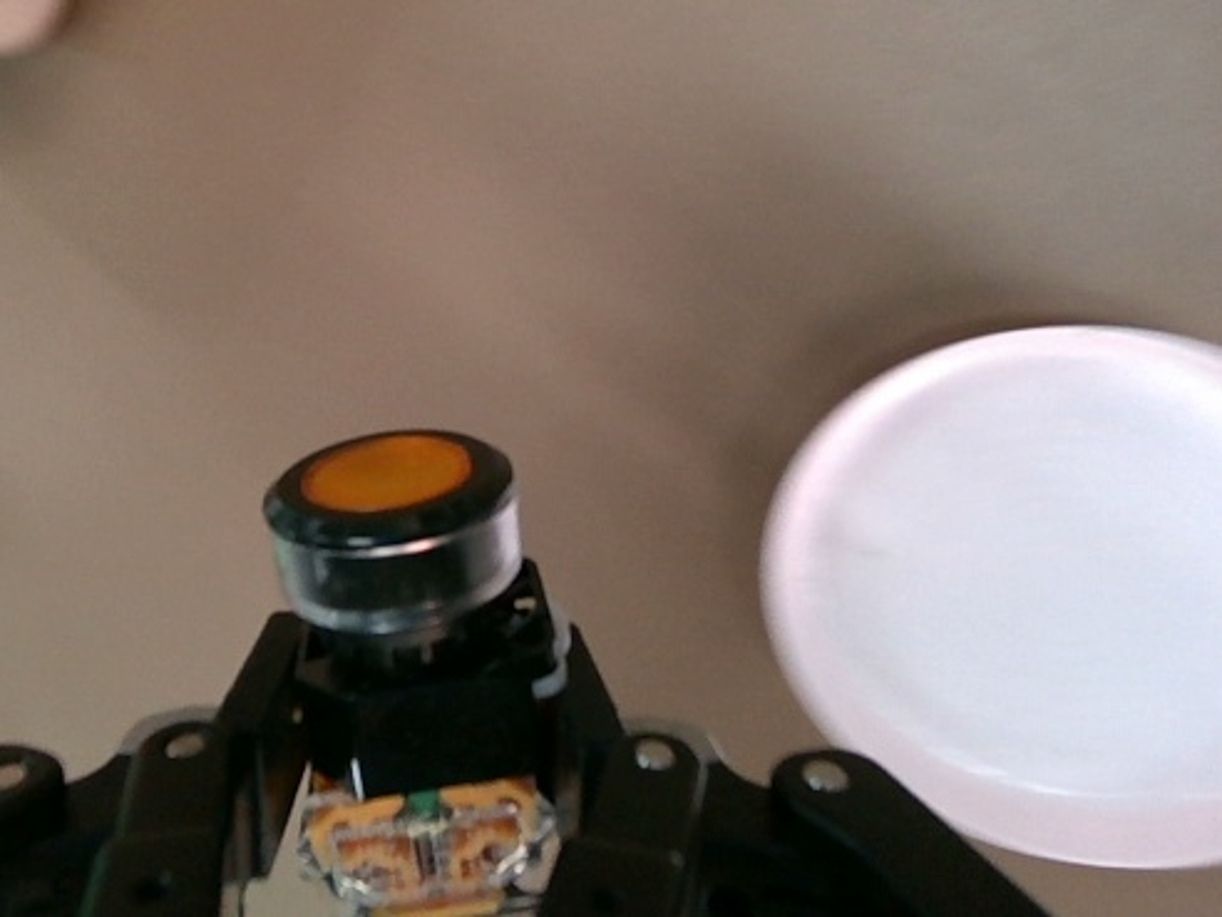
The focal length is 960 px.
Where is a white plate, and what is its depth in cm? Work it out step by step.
Location: (1024, 550)
Edge pixels: (1024, 331), (1024, 851)
Span in pixels = 851 - 331 = 520 px
Actual span ≈ 17.9 cm
Distance from the camera = focal length * actual span / span in pixels = 960 * 17.9 / 520 = 33.0 cm
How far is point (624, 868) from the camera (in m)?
0.090
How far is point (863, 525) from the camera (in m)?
0.343
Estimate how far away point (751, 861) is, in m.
0.103
